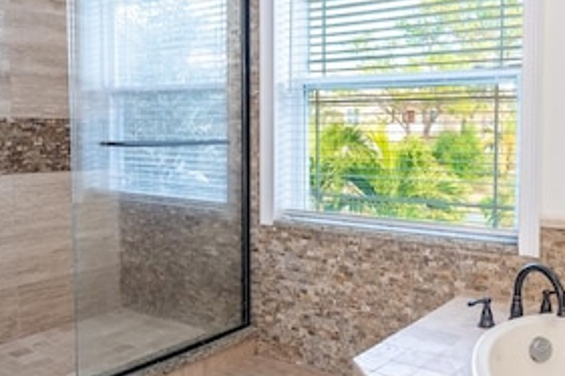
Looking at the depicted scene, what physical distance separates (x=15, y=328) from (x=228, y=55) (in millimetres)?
1707

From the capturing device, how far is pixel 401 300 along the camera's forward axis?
2439 mm

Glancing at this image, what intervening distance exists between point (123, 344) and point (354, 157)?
1.33 meters

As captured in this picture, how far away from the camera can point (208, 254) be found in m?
3.03

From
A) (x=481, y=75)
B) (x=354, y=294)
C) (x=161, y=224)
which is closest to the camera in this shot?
(x=481, y=75)

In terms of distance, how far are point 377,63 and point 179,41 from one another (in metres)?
1.00

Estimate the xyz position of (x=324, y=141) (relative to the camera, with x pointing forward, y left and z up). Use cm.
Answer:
(277, -22, 23)

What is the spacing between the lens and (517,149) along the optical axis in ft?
6.95

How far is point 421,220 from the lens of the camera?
244cm

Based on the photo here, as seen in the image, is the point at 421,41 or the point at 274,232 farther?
the point at 274,232

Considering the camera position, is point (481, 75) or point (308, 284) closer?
point (481, 75)

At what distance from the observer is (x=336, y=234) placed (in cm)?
264

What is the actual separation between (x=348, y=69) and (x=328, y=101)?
0.19 m

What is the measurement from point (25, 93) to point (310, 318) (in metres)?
1.81

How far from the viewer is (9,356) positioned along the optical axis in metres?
2.93

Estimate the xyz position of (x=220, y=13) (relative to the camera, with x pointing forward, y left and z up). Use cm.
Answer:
(290, 29, 87)

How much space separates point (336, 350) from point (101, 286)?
1.19 meters

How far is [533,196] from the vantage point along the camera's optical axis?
6.69ft

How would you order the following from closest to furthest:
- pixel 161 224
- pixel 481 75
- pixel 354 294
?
1. pixel 481 75
2. pixel 354 294
3. pixel 161 224

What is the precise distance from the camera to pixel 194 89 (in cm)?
292

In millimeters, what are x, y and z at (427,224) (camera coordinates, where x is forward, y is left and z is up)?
(2414, -626, -151)

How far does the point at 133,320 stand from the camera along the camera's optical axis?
2.98 metres

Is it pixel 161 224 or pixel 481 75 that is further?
pixel 161 224
